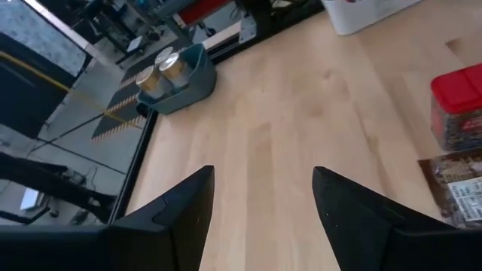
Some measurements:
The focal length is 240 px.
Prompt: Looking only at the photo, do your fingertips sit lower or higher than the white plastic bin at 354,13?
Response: Lower

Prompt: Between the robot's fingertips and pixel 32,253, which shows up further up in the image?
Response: The robot's fingertips

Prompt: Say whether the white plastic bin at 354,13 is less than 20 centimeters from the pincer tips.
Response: No

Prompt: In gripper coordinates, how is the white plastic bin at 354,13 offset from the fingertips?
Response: 18.7 centimeters right, 11.6 centimeters up, 38.4 centimeters forward

